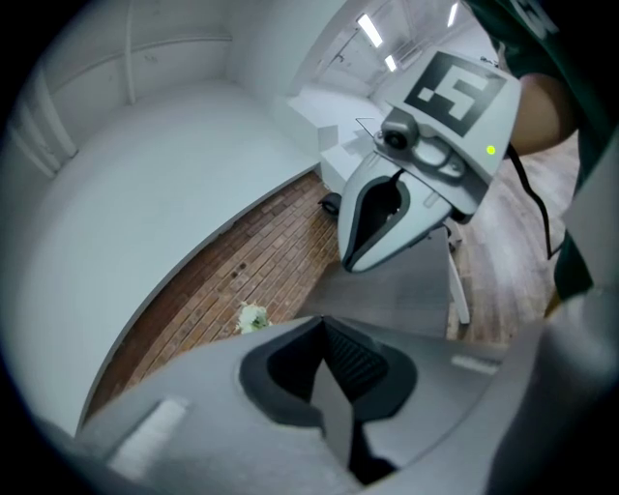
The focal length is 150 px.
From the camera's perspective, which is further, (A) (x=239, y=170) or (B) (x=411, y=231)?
(A) (x=239, y=170)

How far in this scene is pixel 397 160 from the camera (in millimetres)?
105

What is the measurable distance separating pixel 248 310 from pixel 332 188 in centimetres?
124.9

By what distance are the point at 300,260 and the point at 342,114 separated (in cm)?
253.8

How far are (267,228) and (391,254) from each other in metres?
0.930

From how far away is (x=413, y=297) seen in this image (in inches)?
15.44

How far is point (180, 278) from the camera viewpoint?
0.615 meters

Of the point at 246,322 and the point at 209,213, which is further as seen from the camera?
the point at 209,213

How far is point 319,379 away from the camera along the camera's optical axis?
38.4 cm

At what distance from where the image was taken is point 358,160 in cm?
149.4

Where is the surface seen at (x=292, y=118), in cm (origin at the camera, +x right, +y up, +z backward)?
(-19.0, 111.0, -103.1)

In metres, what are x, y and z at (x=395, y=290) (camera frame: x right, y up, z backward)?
(0.289, -0.164, -0.471)

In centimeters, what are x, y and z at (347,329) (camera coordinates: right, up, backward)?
(2.2, -5.6, -8.8)

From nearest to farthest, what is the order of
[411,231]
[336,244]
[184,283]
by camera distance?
[411,231], [184,283], [336,244]

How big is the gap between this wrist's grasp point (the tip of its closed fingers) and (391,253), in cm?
7.2

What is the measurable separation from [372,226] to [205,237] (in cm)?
78.2

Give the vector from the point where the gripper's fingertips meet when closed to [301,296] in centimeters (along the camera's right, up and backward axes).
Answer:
(-9.5, -28.9, -82.6)

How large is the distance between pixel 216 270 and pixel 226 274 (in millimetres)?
65

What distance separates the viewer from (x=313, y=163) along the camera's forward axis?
1.183m

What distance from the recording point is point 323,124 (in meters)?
1.080

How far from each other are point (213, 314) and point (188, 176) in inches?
31.81

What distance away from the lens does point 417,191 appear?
9.9 centimetres

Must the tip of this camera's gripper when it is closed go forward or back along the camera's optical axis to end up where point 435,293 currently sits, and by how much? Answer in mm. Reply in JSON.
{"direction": "forward", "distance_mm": 229}

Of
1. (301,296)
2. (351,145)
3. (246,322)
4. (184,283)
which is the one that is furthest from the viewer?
(351,145)

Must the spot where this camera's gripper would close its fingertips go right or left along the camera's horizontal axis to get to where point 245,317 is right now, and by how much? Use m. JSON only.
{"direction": "left", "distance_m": 0.261}

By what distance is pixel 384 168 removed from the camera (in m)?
0.114

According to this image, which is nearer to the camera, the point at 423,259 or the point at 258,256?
the point at 423,259
